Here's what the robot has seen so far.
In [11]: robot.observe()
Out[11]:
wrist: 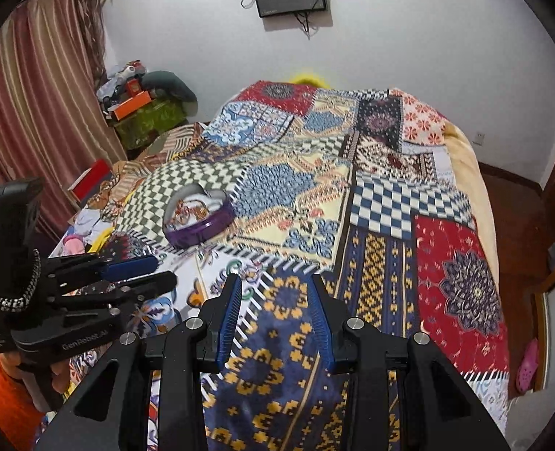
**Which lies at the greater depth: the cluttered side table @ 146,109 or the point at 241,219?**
The cluttered side table @ 146,109 lies farther out.

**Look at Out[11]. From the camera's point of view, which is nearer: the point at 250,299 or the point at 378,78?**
The point at 250,299 is the nearer one.

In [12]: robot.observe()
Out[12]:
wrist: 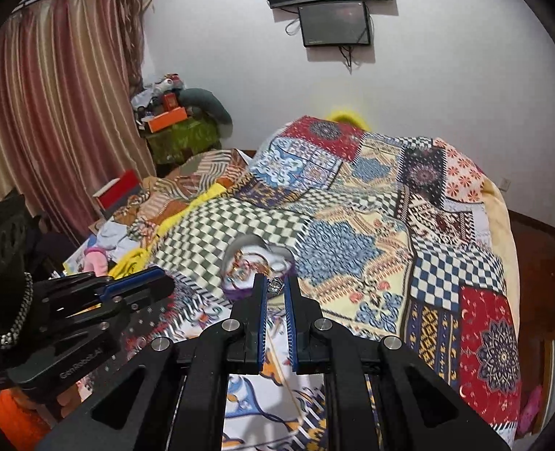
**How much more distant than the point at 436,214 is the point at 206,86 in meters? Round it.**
by 1.13 m

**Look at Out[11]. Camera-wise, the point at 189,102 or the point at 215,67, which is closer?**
The point at 215,67 is the nearer one.

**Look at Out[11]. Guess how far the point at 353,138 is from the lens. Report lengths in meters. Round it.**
0.43 m, roughly.

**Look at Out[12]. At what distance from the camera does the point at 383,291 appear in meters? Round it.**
Around 0.24 m.

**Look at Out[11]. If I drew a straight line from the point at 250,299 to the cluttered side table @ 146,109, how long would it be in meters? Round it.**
It's about 1.65 m.

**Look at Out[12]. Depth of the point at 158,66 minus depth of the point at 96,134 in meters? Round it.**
Estimated 0.27 m.

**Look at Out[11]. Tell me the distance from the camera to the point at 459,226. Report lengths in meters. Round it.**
0.24 m or so.

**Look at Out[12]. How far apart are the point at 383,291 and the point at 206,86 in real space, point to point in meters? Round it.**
The distance is about 1.88 m.

